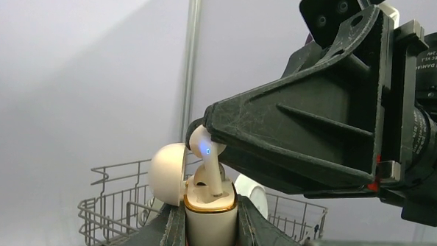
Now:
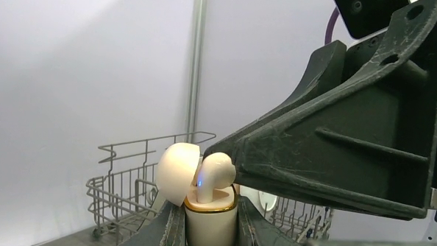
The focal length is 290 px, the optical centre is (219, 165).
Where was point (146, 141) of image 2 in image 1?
[139, 162]
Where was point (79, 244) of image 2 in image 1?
out of view
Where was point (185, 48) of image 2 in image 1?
[177, 73]
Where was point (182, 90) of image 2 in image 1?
[175, 112]
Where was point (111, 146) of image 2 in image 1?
[104, 168]
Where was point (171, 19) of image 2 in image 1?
[164, 45]
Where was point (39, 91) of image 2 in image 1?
[34, 116]
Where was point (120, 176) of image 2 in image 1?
[112, 197]
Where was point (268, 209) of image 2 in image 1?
hidden
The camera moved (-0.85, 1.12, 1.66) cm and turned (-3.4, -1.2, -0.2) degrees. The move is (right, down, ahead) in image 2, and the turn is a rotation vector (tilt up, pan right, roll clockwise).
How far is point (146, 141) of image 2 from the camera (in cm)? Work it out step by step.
In image 1: (139, 162)
Lens distortion: small
Corrected for the turn = (139, 162) rotated by (3.4, 1.2, 0.2) degrees = (145, 145)
Disparity in y = 145 - 141 = 4 px, too small to triangulate
Depth ≈ 83.1 cm
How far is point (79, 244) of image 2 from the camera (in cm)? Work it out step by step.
In image 1: out of view, so can't triangulate
Depth ≈ 68.4 cm
